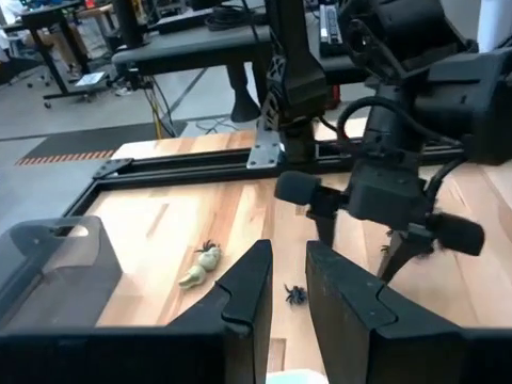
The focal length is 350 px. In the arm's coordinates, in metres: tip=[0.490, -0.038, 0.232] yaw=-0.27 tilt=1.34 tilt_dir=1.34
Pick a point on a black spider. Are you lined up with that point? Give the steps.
Black spider: pixel (296, 298)
Spot straight below the gripper: below the image
Error right in the image ≈ -0.005 m
Error up in the image ≈ 0.170 m
Image right, in the arm's axes = (cos(yaw), sin(yaw)) = (cos(-0.27), sin(-0.27)) = (0.964, -0.267)
Image up, in the arm's axes = (-sin(yaw), cos(yaw)) = (0.267, 0.964)
Move = error right * image right + error up * image up = -0.005 * (0.964, -0.267) + 0.170 * (0.267, 0.964) = (0.041, 0.165) m
Goal = tip + move = (0.490, -0.038) + (0.041, 0.165) = (0.531, 0.127) m
Distance to move = sqrt(0.041^2 + 0.165^2) = 0.170 m
Lined up (within 0.02 m)? 0.170 >= 0.02, so no
